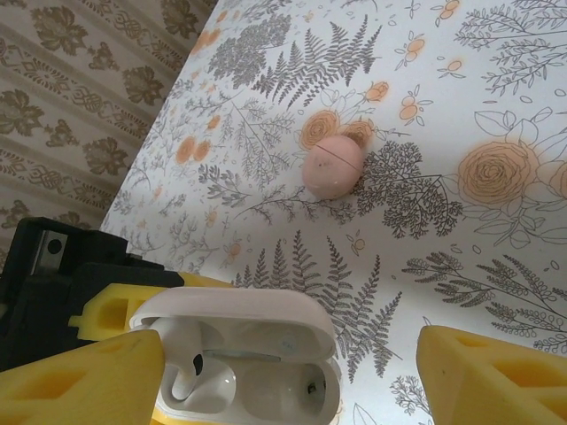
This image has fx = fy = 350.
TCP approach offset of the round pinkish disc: 16.9 cm
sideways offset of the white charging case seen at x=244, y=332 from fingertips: 1.3 cm to the left
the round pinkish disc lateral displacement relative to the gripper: 3.3 cm to the right
